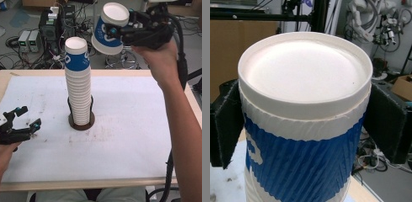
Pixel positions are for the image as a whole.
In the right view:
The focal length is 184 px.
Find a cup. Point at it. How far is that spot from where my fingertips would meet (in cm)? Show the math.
Where the fingertips would meet: pixel (302, 111), depth ≈ 11.2 cm
Cup: pixel (304, 126), depth ≈ 7.1 cm
Ahead = object depth − fingertip depth = 7.1 − 11.2 = -4.1 cm
Right of the fingertips ≈ -0.2 cm
Down from the fingertips ≈ 0.3 cm
Distance = √(ahead² + right² + down²) = √((-4.1)² + (-0.2)² + 0.3²) = 4.1 cm
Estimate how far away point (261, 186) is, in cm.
10.2
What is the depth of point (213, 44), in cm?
178.2
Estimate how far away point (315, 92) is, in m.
0.075
